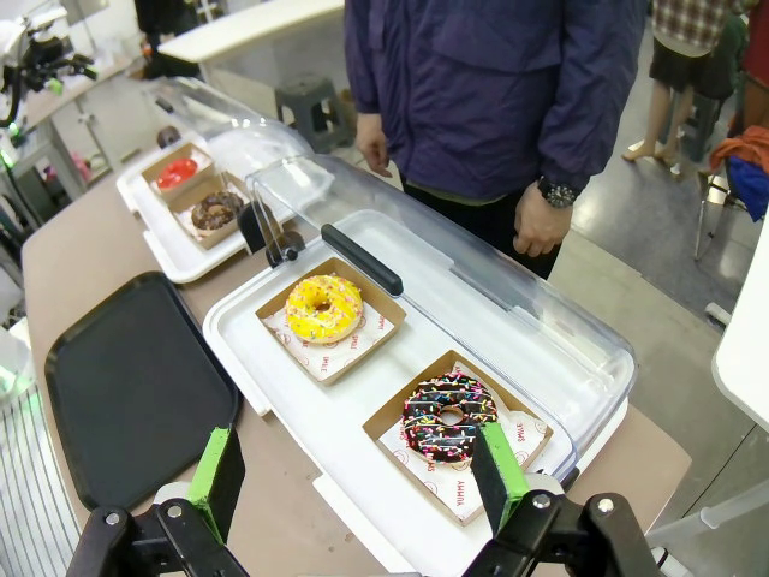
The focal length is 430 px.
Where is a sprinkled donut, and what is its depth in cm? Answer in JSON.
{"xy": [458, 393], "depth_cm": 41.8}
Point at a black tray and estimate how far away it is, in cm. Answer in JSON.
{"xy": [139, 390], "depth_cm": 51.2}
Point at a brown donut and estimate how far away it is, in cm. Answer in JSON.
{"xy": [218, 209], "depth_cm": 68.0}
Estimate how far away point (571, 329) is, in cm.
46.6
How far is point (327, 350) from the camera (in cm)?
50.8
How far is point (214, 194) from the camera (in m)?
0.702
